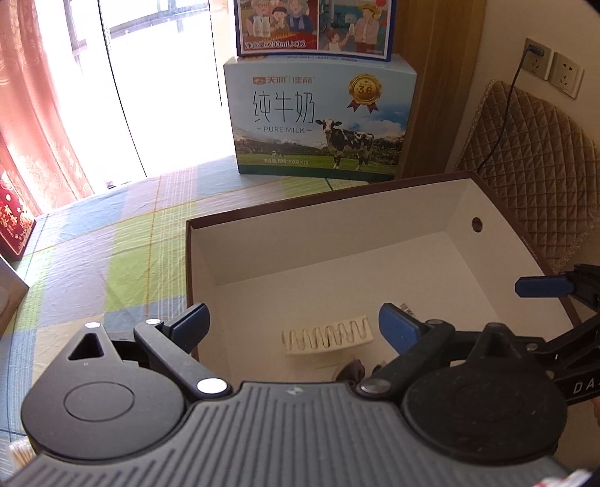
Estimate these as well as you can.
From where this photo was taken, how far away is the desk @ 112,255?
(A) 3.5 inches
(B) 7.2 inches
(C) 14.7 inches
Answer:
C
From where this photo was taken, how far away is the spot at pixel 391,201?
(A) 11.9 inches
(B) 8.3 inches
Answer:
A
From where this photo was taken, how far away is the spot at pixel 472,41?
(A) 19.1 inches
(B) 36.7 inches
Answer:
A
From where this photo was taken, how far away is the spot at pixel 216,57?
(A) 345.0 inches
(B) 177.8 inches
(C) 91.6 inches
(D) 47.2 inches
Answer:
D
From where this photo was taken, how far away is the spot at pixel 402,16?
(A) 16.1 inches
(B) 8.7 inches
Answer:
A
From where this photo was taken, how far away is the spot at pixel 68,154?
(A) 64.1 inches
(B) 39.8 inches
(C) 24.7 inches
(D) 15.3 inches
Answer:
B
